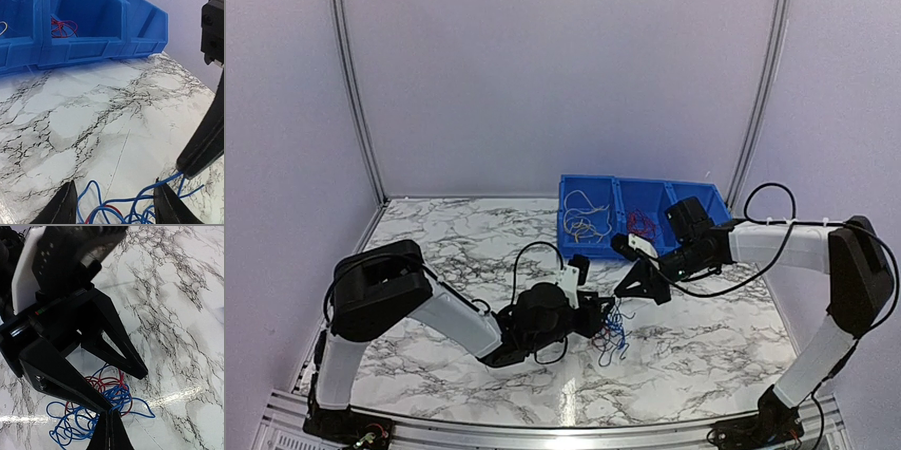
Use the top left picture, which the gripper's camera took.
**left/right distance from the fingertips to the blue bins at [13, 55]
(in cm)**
Left 11.3 cm.

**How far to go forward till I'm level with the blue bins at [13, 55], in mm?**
Roughly 128 mm.

